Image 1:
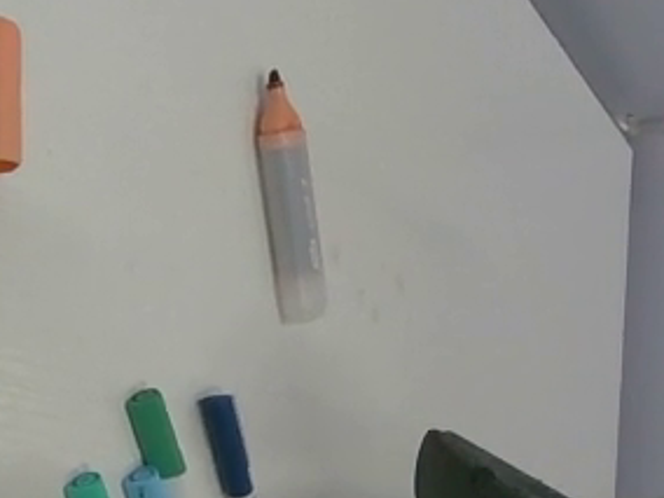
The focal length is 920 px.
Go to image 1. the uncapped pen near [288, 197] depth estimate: 37.8 centimeters
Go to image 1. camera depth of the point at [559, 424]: 70.6 centimeters
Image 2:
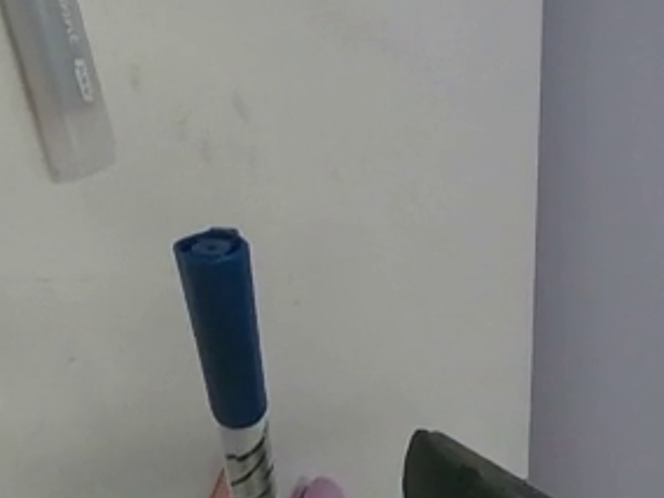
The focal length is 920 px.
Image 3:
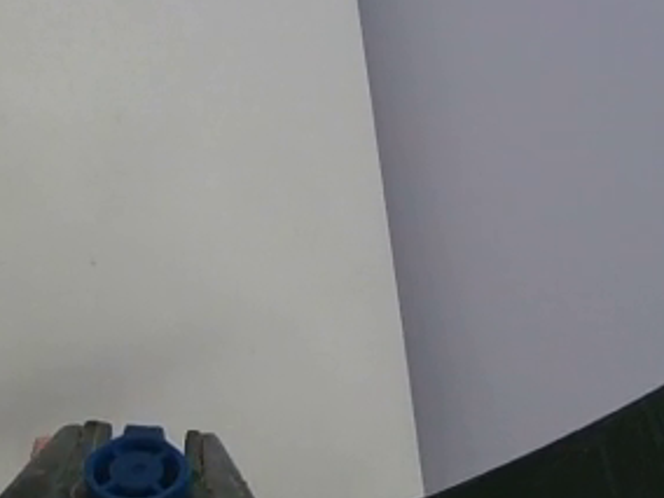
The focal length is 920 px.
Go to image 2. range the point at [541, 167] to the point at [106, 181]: 59.1 centimeters
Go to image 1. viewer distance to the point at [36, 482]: 26.3 centimeters
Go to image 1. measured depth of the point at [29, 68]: 27.4 centimeters
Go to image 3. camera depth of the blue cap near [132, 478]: 10.5 centimeters
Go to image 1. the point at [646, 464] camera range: 88.0 centimeters
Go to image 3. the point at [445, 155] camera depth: 77.0 centimeters
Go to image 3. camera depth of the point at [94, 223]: 37.1 centimeters
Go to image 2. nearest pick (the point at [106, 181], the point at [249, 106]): the point at [106, 181]
